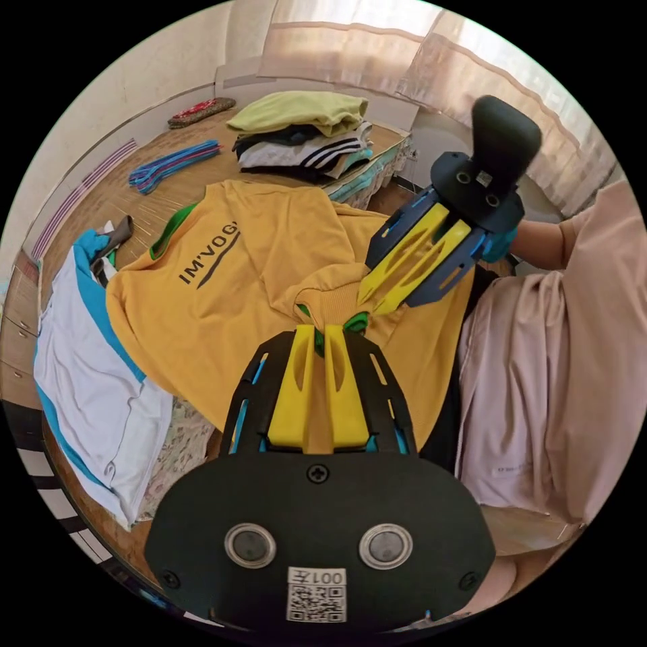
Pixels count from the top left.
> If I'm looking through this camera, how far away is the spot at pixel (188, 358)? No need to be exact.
Around 21 cm.
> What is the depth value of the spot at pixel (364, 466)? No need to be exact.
Around 5 cm.
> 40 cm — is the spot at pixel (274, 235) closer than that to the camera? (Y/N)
Y.
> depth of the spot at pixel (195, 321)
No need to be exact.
Around 23 cm.
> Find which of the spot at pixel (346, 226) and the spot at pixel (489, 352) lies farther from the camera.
The spot at pixel (346, 226).
